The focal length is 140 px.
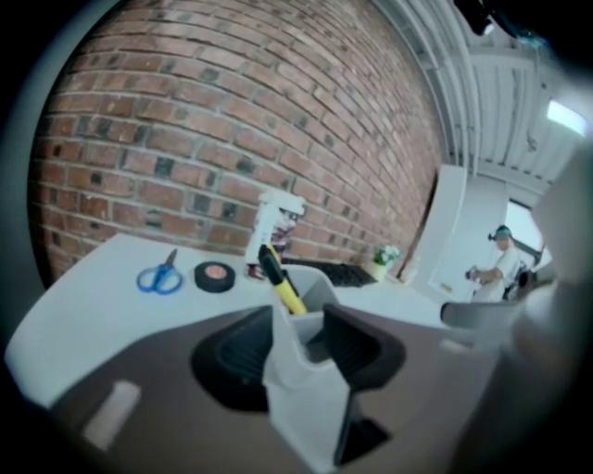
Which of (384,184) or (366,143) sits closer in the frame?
(366,143)

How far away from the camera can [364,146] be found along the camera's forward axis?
17.06 inches

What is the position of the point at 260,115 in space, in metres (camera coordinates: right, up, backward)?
(-0.084, 0.284, -0.257)

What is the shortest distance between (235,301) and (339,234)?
43.2 centimetres

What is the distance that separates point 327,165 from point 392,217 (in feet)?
1.86

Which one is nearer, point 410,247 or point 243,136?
point 243,136

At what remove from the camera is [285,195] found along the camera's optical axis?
0.23 meters

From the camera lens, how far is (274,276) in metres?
0.11

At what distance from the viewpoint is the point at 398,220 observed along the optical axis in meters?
0.78

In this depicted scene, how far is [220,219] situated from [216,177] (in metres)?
0.10

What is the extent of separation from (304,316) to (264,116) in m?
0.40

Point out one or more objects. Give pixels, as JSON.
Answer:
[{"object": "grey box", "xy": [310, 370]}, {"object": "person", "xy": [500, 263]}]

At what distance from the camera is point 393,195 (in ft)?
2.11

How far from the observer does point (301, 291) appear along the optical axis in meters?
0.21

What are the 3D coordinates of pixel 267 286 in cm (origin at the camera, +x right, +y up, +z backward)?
(-6.0, -10.0, -27.1)

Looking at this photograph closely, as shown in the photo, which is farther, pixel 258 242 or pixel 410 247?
pixel 410 247

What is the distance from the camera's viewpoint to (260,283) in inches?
10.63

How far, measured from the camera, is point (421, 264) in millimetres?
992
